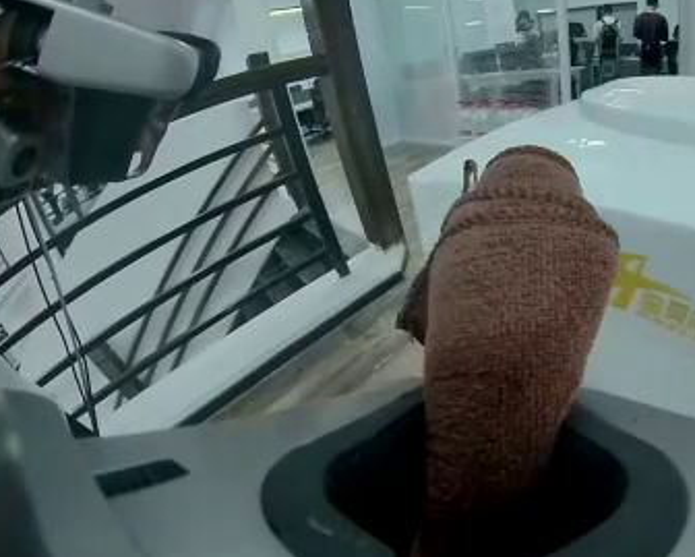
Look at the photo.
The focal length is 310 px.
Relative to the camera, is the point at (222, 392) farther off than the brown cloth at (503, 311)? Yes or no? Yes
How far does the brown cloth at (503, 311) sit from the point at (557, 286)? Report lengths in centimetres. 1.4cm
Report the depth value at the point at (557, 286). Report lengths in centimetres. 5.9cm
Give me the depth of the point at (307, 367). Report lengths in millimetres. 1346mm
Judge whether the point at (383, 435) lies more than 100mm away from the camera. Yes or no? No
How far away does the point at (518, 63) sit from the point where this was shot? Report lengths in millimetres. 2059mm
